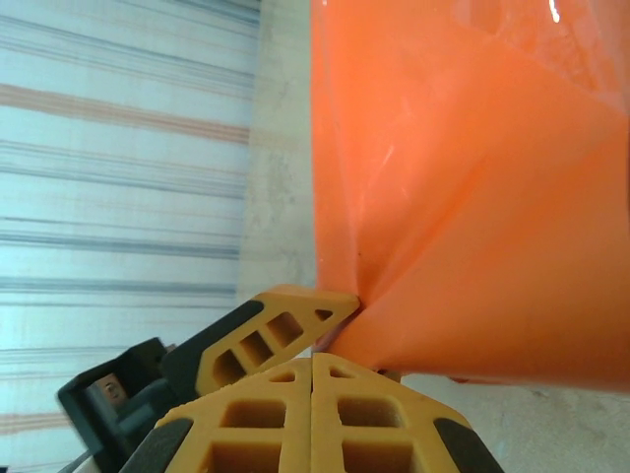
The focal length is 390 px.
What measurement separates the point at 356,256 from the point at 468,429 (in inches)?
3.70

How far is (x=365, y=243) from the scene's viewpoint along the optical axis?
150 mm

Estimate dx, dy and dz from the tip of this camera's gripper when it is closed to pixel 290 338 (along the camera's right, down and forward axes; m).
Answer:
(-0.009, 0.004, 0.046)

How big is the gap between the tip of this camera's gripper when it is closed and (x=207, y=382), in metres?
0.051

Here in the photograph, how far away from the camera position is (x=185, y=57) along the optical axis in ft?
2.275

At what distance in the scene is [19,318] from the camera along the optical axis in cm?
61.4

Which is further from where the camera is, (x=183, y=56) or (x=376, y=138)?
(x=183, y=56)

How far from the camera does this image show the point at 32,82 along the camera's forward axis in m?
0.609

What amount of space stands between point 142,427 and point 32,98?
0.680 metres

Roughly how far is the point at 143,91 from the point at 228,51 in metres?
0.173

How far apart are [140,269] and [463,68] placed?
660 mm

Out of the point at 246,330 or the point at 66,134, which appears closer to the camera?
the point at 246,330

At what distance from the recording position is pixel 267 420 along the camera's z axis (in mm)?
74

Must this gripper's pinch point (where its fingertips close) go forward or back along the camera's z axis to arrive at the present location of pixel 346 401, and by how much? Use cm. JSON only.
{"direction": "back", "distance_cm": 2.2}

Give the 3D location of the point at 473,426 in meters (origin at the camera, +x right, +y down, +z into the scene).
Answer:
(0.076, 0.091, 0.182)

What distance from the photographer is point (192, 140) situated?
70.5cm

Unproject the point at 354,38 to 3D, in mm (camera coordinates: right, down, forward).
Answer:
(20, -94, 187)

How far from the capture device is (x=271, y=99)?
1.910 feet

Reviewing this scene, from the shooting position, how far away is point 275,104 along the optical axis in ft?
1.822

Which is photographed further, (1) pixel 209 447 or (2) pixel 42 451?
(2) pixel 42 451

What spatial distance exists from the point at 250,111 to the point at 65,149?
12.63 inches

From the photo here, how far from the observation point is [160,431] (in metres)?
0.061

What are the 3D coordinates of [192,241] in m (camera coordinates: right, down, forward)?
(-0.221, 0.014, 0.712)

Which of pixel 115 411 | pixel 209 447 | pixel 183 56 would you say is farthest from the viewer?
pixel 183 56

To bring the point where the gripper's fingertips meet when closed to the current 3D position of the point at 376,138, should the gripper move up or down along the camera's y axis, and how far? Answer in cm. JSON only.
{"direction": "up", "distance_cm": 7.5}

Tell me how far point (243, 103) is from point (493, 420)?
685 millimetres

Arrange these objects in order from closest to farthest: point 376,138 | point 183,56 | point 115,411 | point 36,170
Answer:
point 115,411
point 376,138
point 36,170
point 183,56
